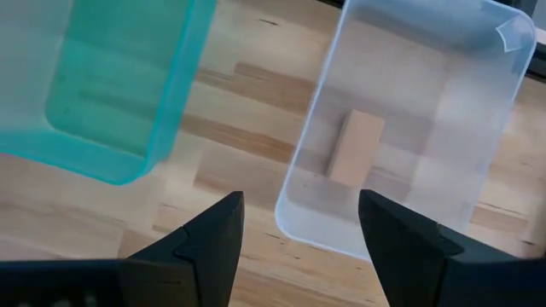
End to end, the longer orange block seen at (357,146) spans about 0.06 metres.
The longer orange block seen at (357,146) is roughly 0.03 metres across.
